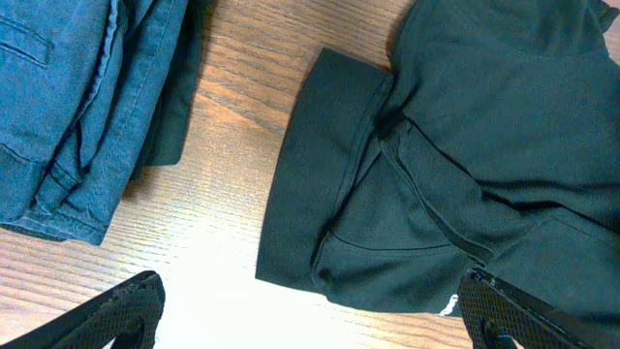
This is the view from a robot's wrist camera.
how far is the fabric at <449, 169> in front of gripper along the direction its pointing approx. 7.9 inches
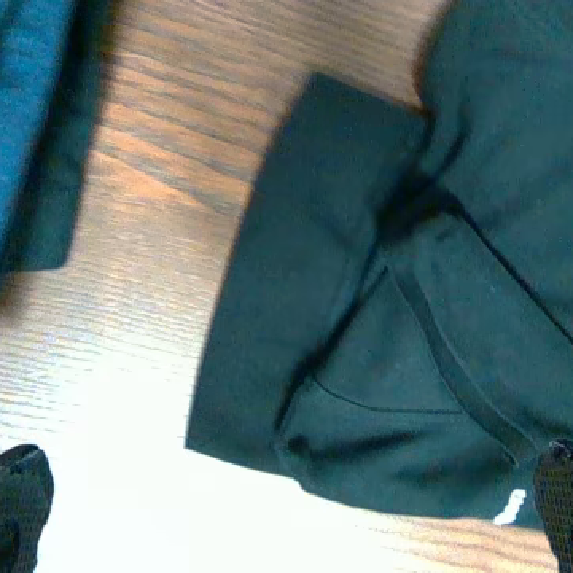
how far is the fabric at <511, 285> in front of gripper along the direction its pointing approx. 7.5 inches
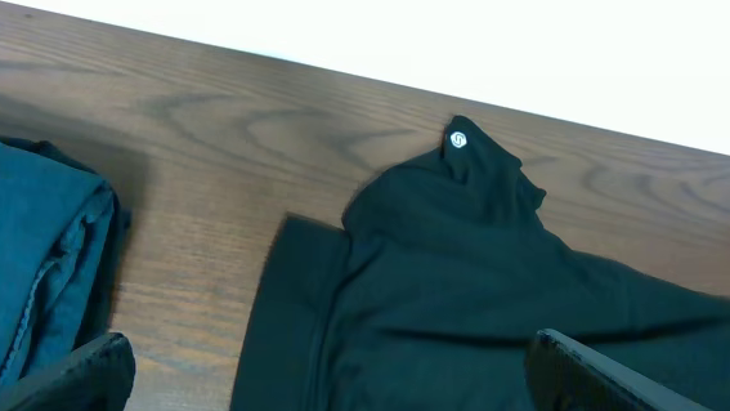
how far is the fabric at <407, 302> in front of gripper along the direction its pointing approx. 10.6 inches
